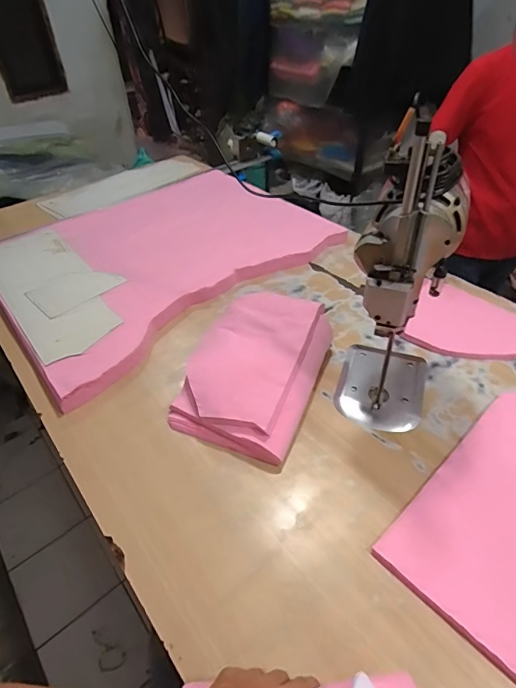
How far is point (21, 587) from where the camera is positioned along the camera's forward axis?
1.516m

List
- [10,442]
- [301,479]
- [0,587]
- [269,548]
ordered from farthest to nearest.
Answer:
[10,442]
[0,587]
[301,479]
[269,548]

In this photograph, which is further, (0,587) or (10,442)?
(10,442)

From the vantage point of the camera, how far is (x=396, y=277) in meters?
0.695

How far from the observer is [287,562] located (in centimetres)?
72.2

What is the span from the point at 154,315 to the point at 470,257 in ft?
3.817

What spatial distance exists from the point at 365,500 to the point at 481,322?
2.182 ft

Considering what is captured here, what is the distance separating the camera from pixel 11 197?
209.9cm

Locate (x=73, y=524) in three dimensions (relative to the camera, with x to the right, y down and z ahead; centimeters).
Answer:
(-77.2, 75.4, 171.9)

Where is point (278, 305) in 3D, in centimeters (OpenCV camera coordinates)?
(5.1, -9.9, 105.5)

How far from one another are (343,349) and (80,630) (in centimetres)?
128.8

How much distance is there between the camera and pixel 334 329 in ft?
3.922

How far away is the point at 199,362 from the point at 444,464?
1.947 ft

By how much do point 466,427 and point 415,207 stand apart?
20.97 inches

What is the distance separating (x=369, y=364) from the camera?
103.6cm

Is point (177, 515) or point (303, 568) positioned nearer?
point (303, 568)

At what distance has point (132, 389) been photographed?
103.7 cm

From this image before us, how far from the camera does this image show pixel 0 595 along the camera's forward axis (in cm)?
149.3

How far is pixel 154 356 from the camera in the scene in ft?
3.669

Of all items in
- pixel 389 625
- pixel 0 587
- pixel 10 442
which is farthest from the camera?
pixel 10 442

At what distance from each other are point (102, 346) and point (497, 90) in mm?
1400

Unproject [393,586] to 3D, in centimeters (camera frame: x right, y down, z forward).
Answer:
(22.7, 40.6, 68.8)

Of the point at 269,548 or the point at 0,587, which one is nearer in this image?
the point at 269,548
